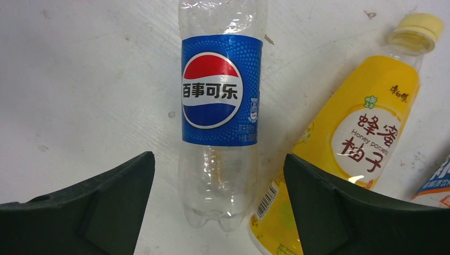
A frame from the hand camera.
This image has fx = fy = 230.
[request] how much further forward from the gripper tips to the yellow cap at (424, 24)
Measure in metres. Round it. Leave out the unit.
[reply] 0.09
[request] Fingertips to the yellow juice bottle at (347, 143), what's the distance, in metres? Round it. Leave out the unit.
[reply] 0.09
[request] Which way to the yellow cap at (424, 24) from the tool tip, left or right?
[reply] right
